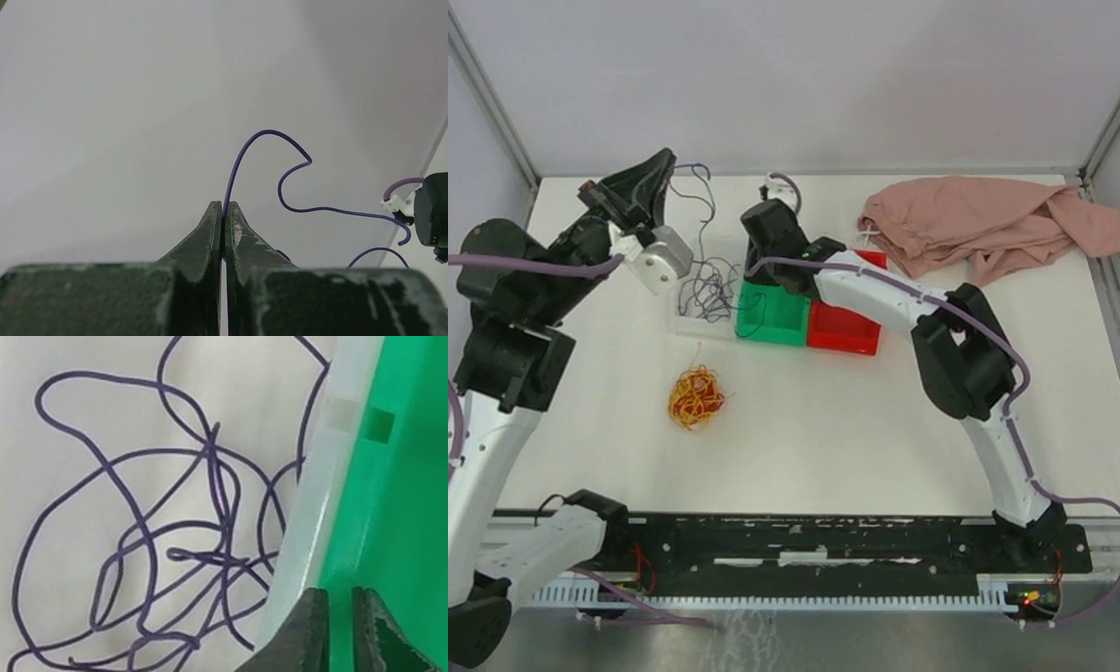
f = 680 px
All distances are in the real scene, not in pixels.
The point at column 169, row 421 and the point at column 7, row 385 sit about 8.5 cm from each other.
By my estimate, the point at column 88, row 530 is 29.0 cm from the camera.
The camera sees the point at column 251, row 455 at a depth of 24.9 cm.
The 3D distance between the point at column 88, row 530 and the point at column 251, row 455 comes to 8.2 cm.
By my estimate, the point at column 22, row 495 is 30.8 cm from the camera.
